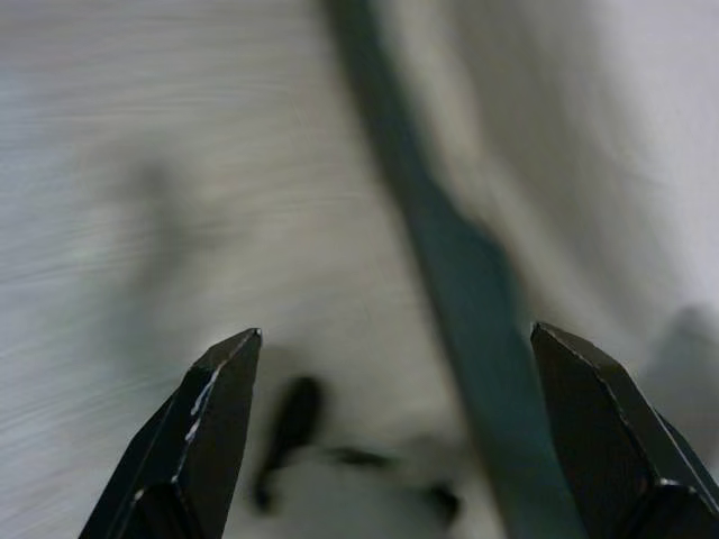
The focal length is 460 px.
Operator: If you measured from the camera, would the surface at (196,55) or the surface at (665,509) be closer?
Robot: The surface at (665,509)
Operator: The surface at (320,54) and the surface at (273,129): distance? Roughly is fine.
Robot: 148 millimeters
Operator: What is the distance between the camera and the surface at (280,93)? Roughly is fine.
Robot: 697 millimeters
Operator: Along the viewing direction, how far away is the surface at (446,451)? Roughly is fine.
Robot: 701 millimeters
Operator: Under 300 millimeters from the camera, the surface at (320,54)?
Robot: No
